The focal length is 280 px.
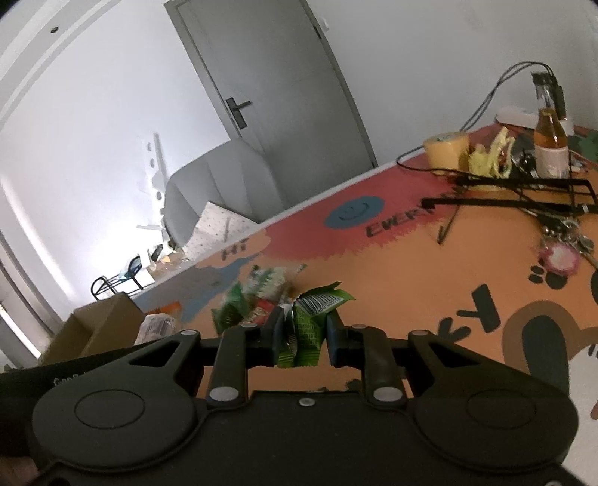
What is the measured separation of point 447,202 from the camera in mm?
310

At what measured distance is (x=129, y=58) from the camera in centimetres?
130.5

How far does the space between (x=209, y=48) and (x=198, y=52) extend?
0.082 meters

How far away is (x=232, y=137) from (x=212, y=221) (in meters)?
0.961

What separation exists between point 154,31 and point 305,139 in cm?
140.2

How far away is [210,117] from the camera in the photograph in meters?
1.642

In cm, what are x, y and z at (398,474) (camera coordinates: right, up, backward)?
(1.5, -3.8, -3.3)

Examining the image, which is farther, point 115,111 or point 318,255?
point 115,111

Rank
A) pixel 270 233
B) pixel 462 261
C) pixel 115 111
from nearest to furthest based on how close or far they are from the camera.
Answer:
1. pixel 462 261
2. pixel 270 233
3. pixel 115 111

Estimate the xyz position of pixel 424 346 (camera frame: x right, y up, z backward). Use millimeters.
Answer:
(37, -31, -78)

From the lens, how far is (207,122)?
1651 mm

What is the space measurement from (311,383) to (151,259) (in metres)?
1.839

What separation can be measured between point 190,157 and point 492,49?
5.893ft

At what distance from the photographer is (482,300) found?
0.191 metres

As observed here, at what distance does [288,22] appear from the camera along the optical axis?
4.673ft

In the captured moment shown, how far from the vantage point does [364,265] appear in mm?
297

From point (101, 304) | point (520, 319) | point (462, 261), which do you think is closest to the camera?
point (520, 319)

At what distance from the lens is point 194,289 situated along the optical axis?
426 mm

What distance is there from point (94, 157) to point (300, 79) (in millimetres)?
1596

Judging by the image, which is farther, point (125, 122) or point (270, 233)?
point (125, 122)

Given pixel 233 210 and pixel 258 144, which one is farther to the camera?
pixel 258 144

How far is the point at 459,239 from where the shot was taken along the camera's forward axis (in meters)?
0.262

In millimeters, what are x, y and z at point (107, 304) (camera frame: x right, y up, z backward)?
(-245, -72, -273)
